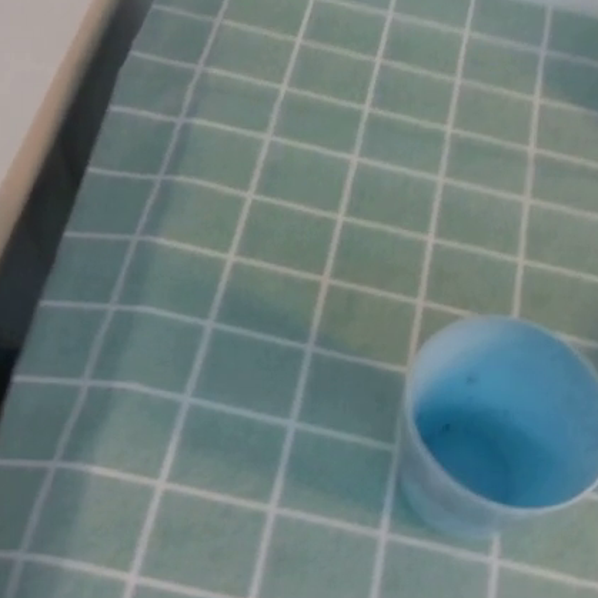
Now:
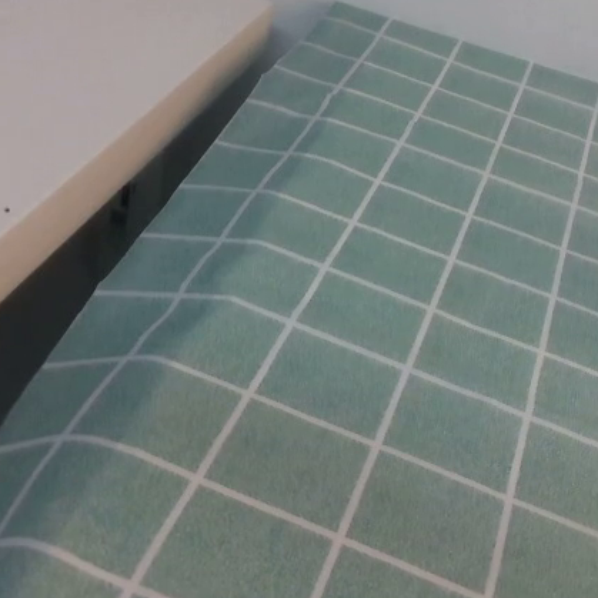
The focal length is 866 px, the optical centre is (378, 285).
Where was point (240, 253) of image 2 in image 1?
[131, 323]
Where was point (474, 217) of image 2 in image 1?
[345, 219]
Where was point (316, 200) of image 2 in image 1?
[192, 238]
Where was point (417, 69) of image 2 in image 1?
[279, 18]
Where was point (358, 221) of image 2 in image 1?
[235, 255]
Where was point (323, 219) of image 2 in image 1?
[202, 260]
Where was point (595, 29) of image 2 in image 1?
out of view
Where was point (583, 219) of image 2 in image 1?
[449, 194]
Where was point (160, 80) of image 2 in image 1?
[18, 106]
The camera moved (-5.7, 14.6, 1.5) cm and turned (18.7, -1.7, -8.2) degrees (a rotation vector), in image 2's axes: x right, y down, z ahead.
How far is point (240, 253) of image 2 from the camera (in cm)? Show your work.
In image 1: (131, 323)
Lens distortion: small
Without the rotation = (131, 323) rotated by (-18.7, 1.7, 8.2) degrees = (120, 581)
Shift in y = 581 - 253 = 328 px
Pixels from centre = 581 - 285 = 296 px
Depth = (focal length * move down - pixels from centre * move ahead) / shift = (866 * 14.6 - 296 * 1.5) / 328 = (12643.6 - 444) / 328 = 12199.6 / 328 = 37.2 cm
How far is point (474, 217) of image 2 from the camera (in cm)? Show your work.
In image 1: (345, 219)
Lens distortion: small
Without the rotation = (345, 219) rotated by (-18.7, 1.7, 8.2) degrees = (360, 503)
Shift in y = 503 - 217 = 286 px
Pixels from centre = 503 - 285 = 218 px
Depth = (focal length * move down - pixels from centre * move ahead) / shift = (866 * 14.6 - 218 * 1.5) / 286 = (12643.6 - 327) / 286 = 12316.6 / 286 = 43.1 cm
